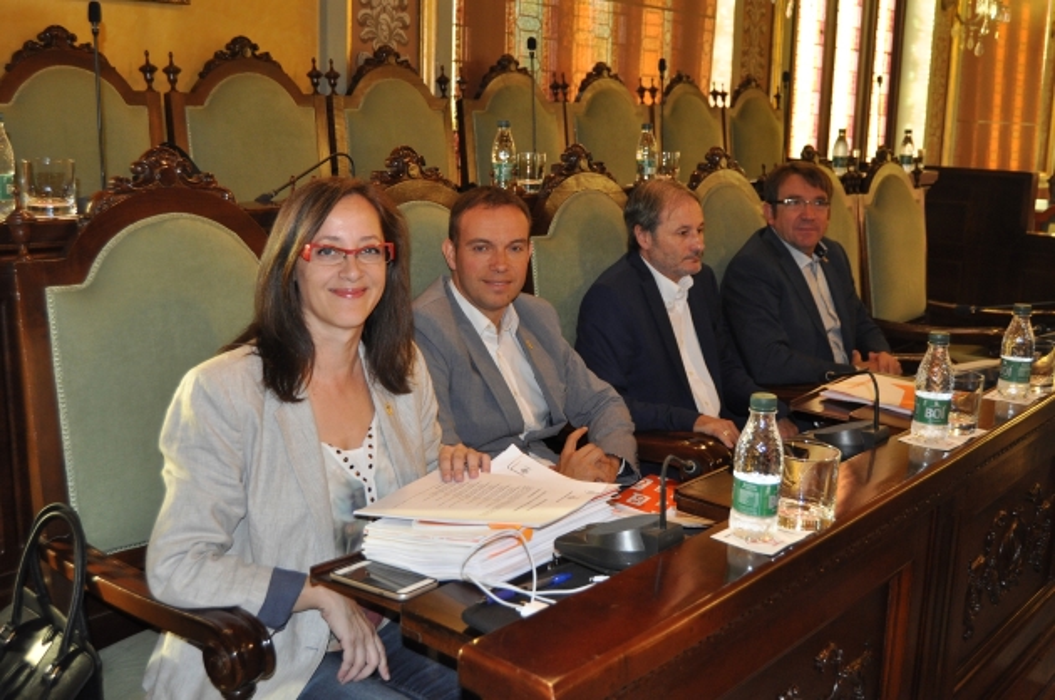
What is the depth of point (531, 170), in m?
2.778
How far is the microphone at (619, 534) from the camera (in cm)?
134.5
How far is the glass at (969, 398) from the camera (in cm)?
187.9
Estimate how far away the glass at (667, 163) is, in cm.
338.6
